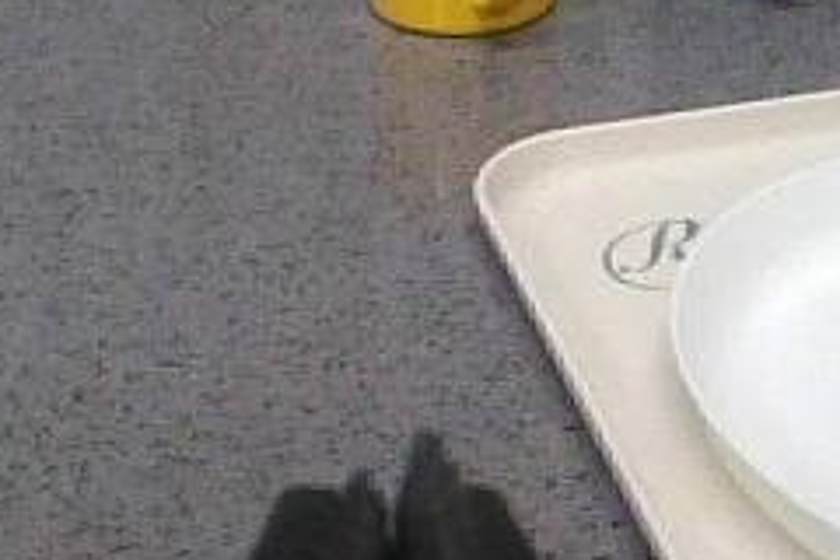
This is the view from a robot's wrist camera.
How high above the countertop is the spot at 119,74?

0 millimeters

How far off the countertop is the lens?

235 millimeters

